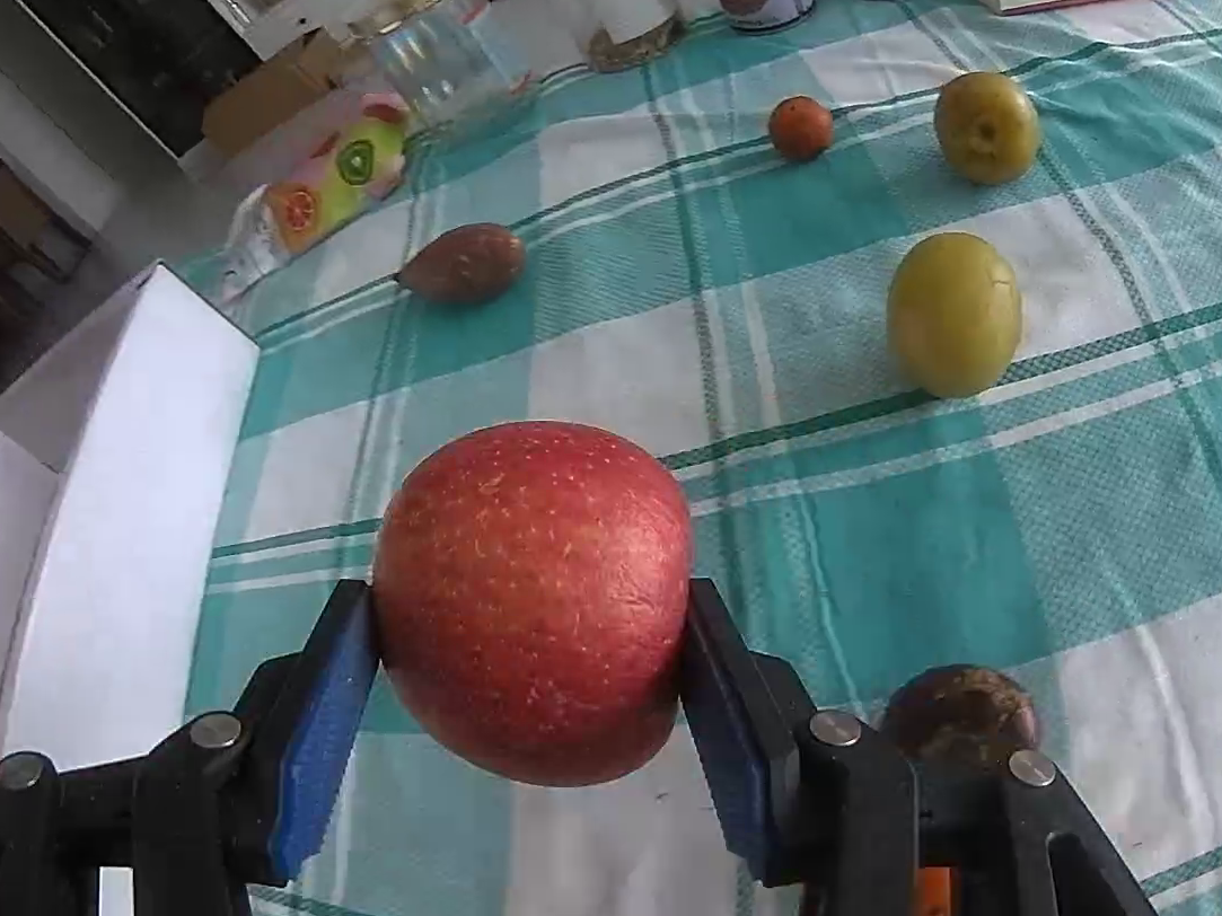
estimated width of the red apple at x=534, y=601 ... 5cm.
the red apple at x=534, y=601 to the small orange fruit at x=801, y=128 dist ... 28cm.
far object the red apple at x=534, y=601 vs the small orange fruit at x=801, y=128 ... The small orange fruit.
